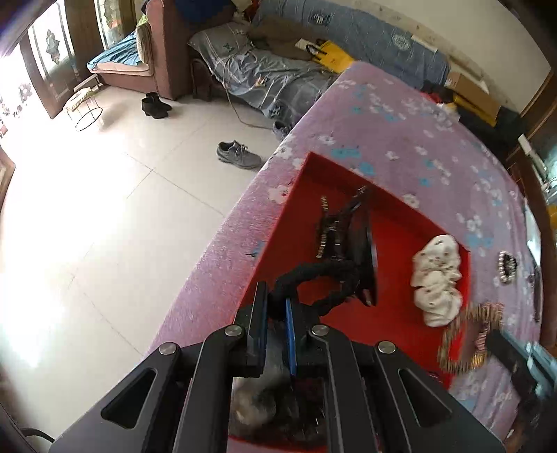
From the spot at (242, 254) to the grey sneaker @ (238, 155) it is 1022 millimeters.
The estimated depth of the grey sneaker @ (238, 155) from the camera is 1087 millimeters.
The vector from the spot at (255, 119) to the red tray @ (393, 324) has a length of 1429 millimeters.
The distance of the spot at (213, 342) from the spot at (220, 319) is about 90 millimeters.
